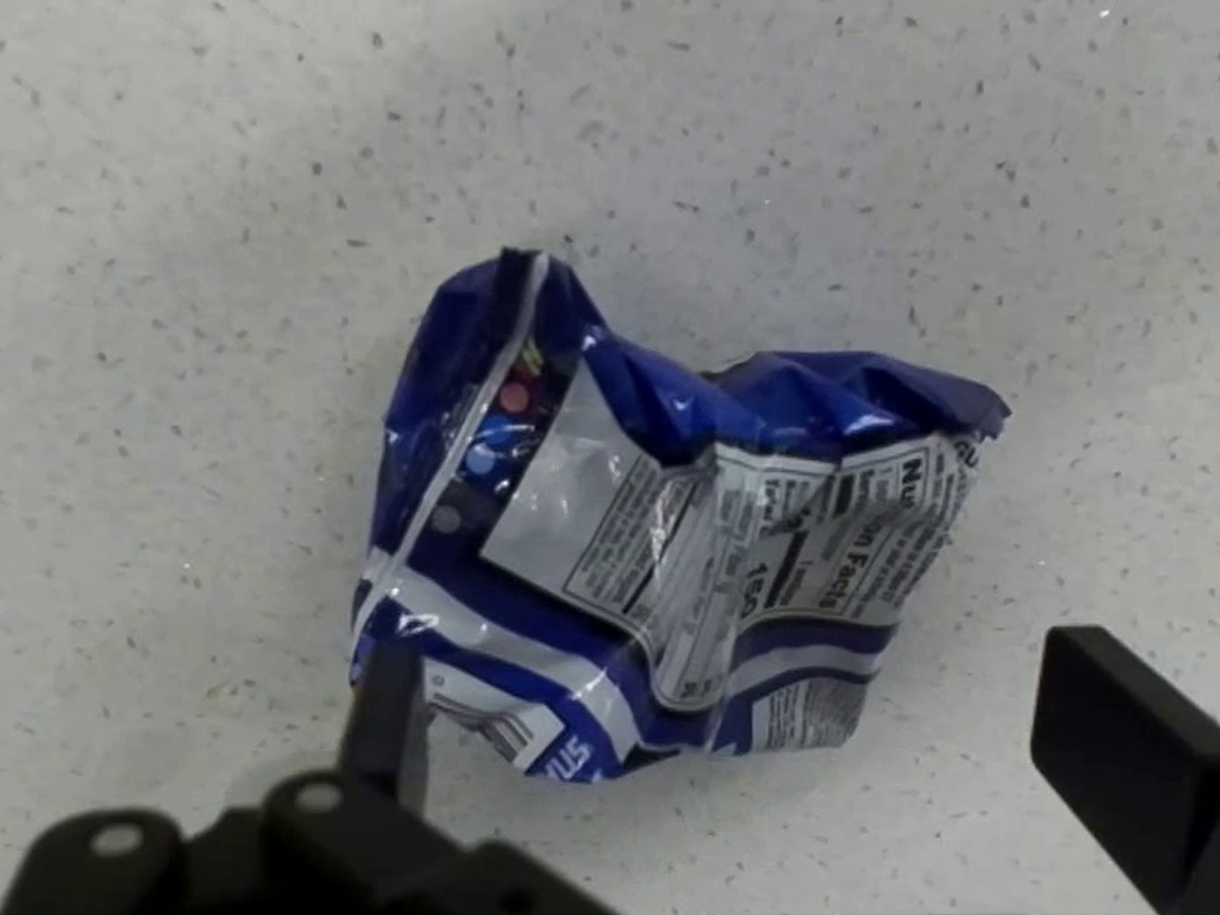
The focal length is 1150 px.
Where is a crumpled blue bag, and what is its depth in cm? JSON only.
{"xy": [679, 549], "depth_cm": 19.8}
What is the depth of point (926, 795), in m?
0.308
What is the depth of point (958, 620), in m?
0.279
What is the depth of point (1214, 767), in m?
0.125
